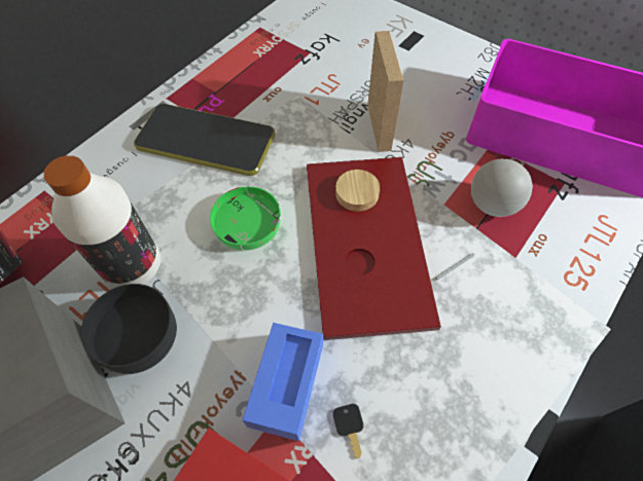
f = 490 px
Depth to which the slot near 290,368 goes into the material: 7 mm
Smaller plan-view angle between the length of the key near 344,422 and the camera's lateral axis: 76°
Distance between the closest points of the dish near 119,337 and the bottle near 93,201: 9 mm
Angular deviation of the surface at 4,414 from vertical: 90°
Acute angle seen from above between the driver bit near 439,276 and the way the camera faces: 56°
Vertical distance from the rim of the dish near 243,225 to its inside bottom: 11 mm
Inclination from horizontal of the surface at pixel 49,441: 90°
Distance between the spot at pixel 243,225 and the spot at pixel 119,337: 162 mm
